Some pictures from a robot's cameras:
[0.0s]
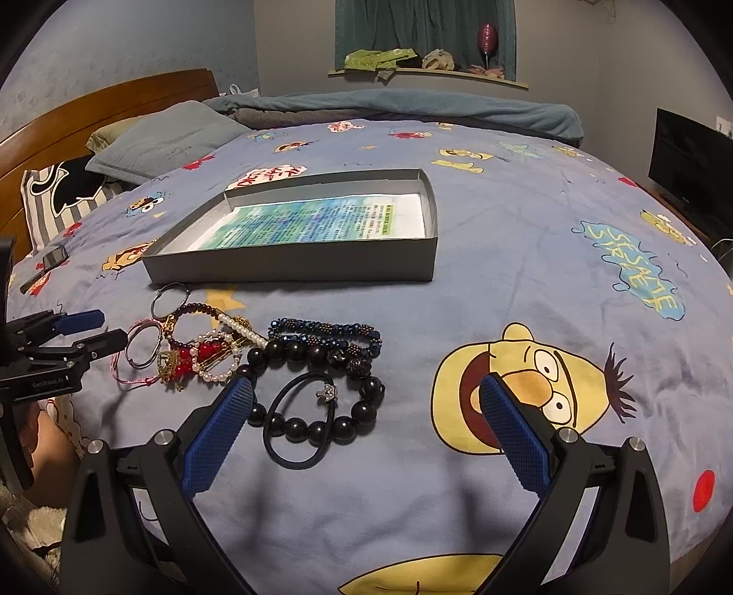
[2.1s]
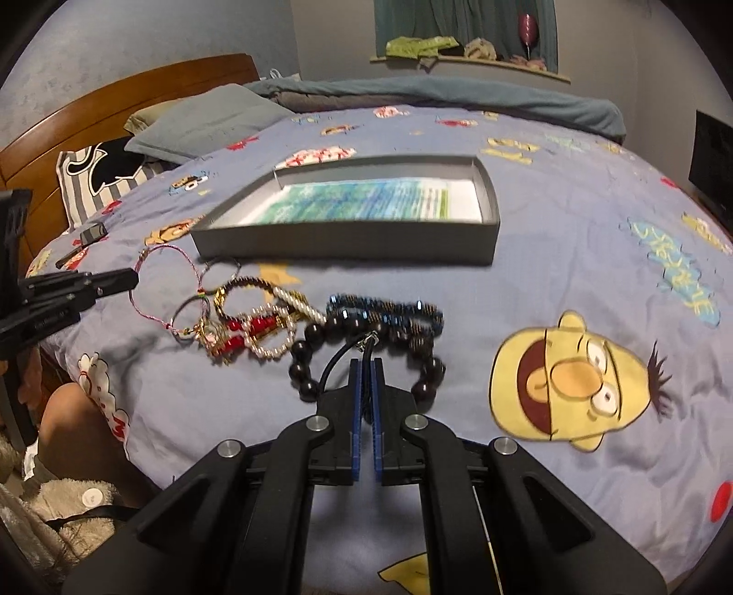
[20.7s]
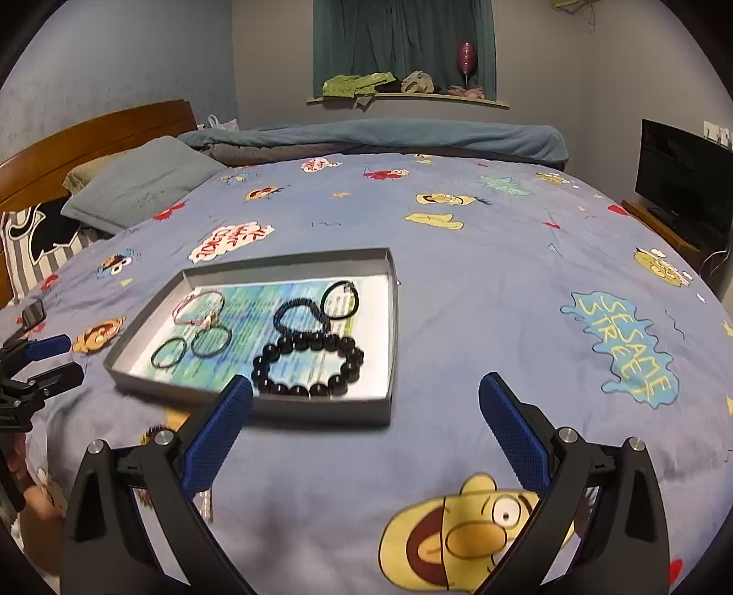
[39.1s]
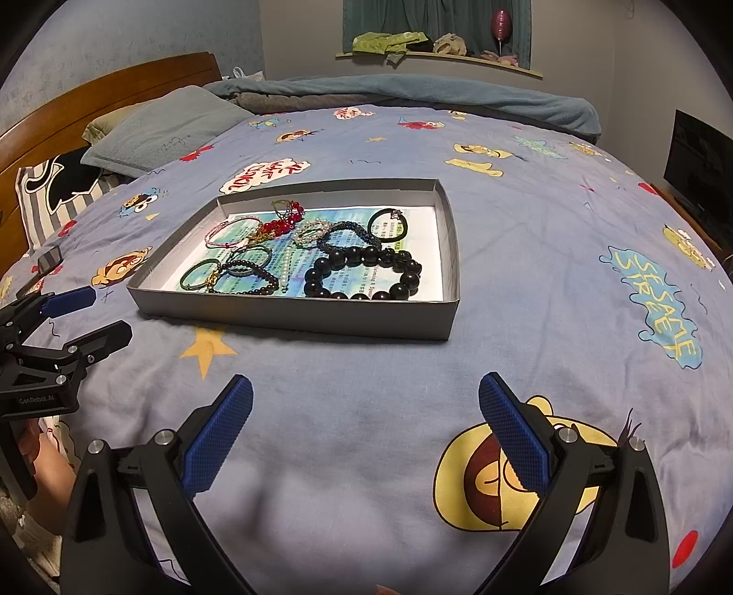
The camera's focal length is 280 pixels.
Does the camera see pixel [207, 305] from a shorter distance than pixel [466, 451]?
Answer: No
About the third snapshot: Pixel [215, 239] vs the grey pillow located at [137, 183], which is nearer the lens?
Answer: pixel [215, 239]
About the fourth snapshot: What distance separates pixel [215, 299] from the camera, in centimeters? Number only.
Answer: 18.0
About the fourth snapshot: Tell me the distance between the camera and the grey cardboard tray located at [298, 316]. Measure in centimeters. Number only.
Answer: 17.9
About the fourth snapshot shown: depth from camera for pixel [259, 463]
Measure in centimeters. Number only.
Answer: 14.6
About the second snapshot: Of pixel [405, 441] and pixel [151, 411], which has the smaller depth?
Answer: pixel [405, 441]
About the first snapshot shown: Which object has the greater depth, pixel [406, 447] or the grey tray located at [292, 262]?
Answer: grey tray located at [292, 262]
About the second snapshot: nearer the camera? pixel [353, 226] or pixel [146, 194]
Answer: pixel [353, 226]
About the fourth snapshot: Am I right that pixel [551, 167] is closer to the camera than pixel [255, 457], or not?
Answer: No
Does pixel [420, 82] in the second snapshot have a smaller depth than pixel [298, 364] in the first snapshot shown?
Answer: No
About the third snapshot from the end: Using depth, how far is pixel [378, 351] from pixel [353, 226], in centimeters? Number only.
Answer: 9.0
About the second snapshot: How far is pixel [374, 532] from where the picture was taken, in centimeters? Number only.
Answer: 11.0
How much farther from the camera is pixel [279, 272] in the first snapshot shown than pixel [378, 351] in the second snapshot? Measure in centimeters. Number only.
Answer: 4.1
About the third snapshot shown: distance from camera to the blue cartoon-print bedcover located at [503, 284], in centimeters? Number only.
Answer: 29.2
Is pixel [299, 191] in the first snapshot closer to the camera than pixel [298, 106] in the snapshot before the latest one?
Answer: Yes
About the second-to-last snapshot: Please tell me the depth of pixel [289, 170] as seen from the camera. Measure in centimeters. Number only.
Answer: 88.4
